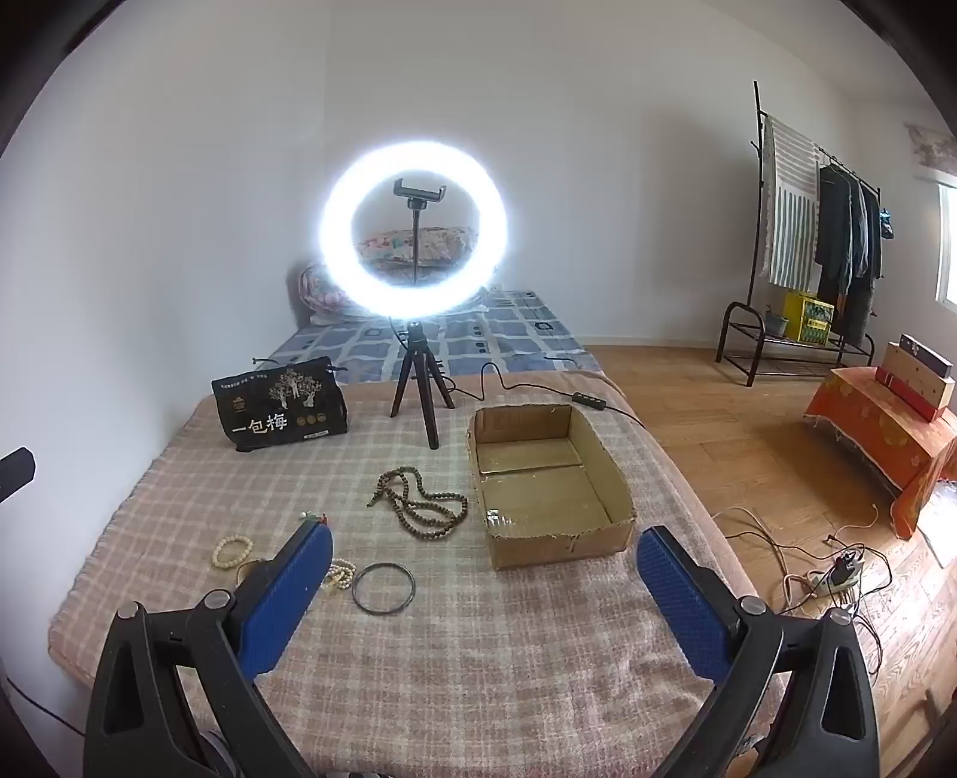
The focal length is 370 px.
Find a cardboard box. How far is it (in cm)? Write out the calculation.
Pixel: (553, 495)
Endpoints: (477, 491), (620, 470)
Size in pixels = √((620 − 477)² + (491 − 470)²) = 145 px
True size ≈ 19.3 cm
Depth = focal length × true size / size in pixels = 370 × 19.3 / 145 = 49.2 cm
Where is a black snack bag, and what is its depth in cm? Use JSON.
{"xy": [293, 403], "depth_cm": 58.5}
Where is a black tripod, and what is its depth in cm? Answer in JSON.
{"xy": [417, 347], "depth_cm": 58.6}
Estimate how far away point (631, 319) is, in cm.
190.5
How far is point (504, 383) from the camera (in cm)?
79.4
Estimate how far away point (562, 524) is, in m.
0.434
